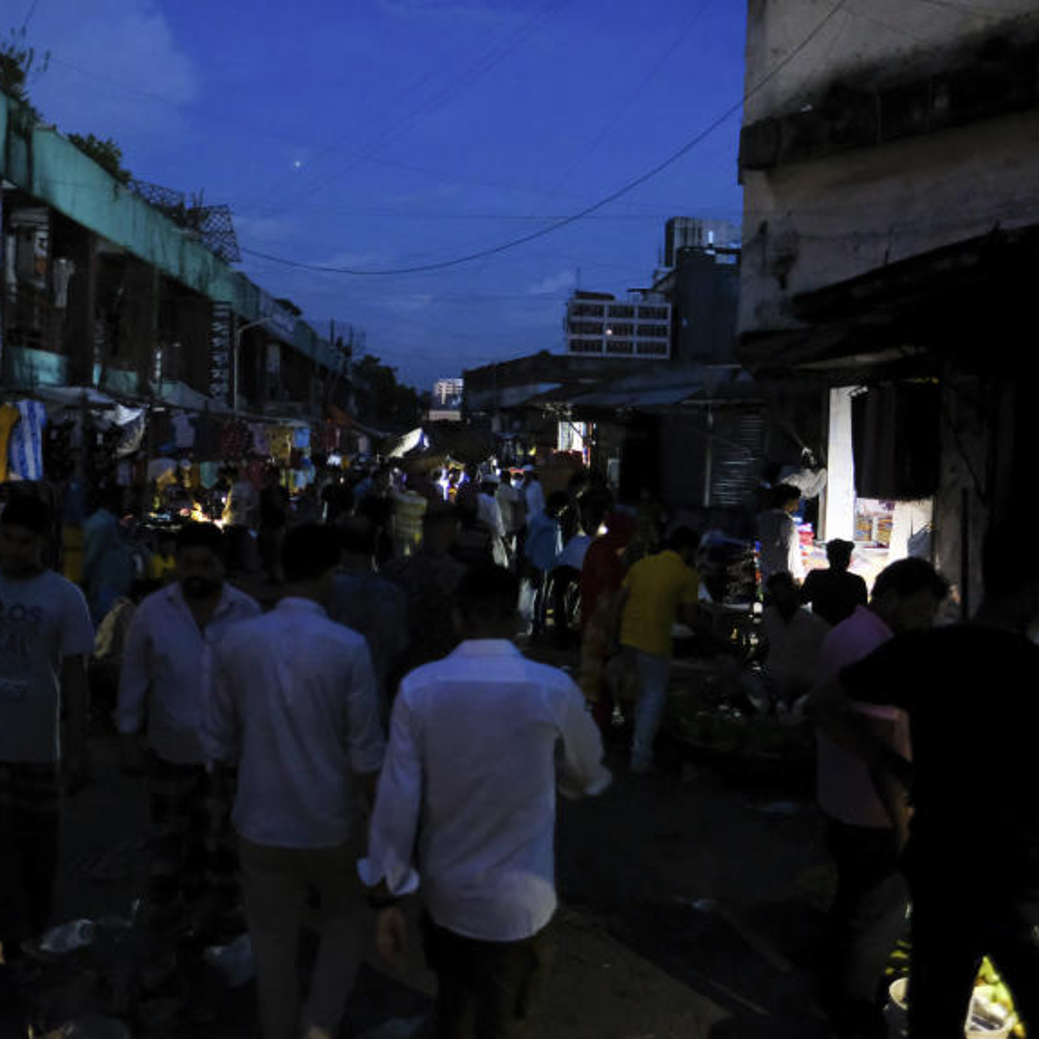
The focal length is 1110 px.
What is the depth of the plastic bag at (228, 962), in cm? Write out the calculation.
Endpoints: (239, 934), (239, 985)
Physical size ≈ 22.8 cm
Size in the image = 985 − 934 = 51 px
Depth = focal length × physical size / size in the image = 1110 × 22.8 / 51 = 496.2 cm
